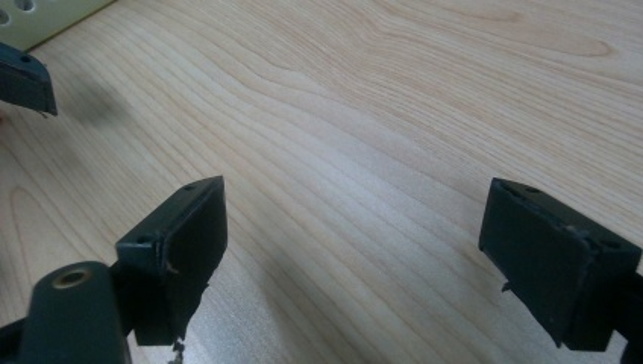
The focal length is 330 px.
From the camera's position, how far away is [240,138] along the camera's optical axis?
0.147 meters

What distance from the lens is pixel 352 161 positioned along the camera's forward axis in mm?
133

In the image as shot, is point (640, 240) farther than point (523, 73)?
No

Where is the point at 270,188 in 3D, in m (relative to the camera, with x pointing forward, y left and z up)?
(0.132, 0.020, -0.003)

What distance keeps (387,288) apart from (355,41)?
124 millimetres

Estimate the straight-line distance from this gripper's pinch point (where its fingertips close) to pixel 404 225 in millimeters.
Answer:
23

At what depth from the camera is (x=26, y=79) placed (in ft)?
0.419

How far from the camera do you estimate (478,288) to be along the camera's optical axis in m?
0.103

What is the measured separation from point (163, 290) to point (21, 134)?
0.168 meters

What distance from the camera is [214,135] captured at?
150 millimetres

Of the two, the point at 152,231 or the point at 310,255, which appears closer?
the point at 152,231

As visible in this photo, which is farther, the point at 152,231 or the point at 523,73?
the point at 523,73

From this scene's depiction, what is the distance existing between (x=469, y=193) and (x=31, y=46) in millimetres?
263

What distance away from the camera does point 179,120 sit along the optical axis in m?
0.158

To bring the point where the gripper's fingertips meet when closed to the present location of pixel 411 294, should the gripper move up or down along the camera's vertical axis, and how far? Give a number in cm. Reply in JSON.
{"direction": "down", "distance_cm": 3.0}

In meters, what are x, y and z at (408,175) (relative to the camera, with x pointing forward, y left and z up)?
(0.126, -0.034, 0.002)

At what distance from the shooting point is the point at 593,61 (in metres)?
0.142

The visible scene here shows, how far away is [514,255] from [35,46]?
0.279 m

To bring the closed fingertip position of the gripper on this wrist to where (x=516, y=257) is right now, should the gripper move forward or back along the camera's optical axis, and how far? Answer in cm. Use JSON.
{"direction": "back", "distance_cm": 3.3}

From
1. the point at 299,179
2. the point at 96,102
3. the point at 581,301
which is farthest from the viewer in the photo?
the point at 96,102

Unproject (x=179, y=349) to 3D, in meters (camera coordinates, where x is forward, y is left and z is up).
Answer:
(0.105, 0.045, -0.054)

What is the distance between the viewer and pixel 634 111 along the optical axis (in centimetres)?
12.7

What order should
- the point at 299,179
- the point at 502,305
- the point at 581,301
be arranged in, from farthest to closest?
the point at 299,179, the point at 502,305, the point at 581,301

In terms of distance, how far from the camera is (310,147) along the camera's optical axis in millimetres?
139

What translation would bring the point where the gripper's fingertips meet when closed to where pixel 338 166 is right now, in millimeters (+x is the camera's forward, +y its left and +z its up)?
(20, 2, 13)

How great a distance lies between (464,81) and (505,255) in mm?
92

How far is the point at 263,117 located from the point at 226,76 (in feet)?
0.123
